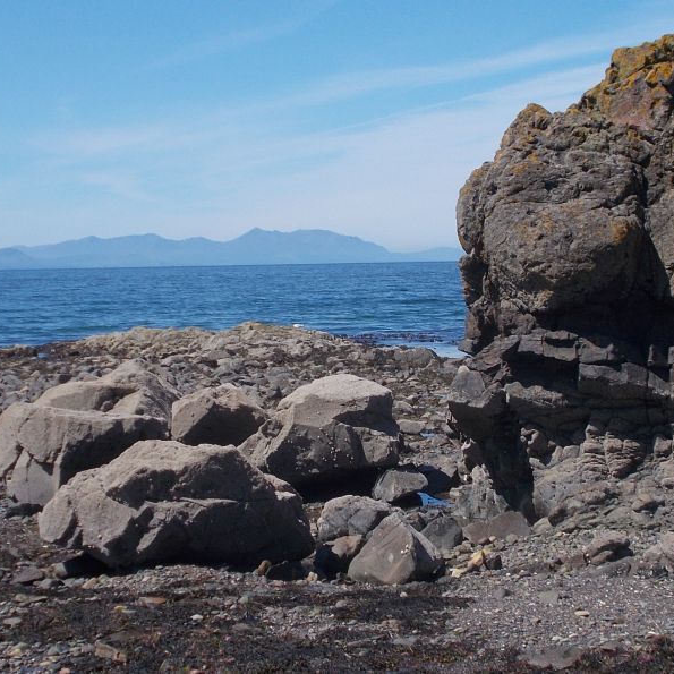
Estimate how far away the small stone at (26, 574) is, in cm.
1137.5
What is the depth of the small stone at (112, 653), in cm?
869.5
